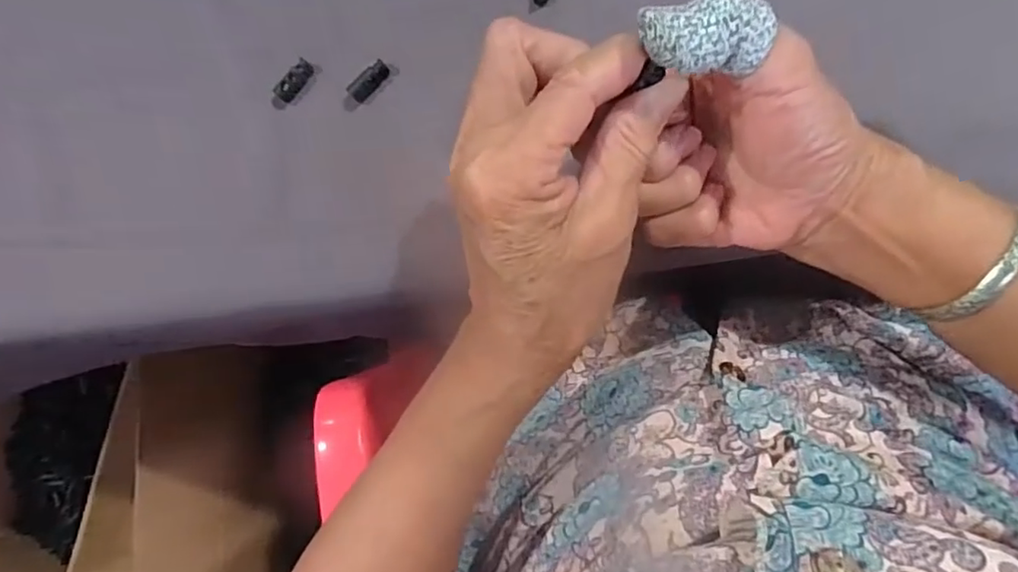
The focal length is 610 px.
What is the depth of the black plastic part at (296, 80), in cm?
32.5
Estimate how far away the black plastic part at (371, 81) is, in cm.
31.9
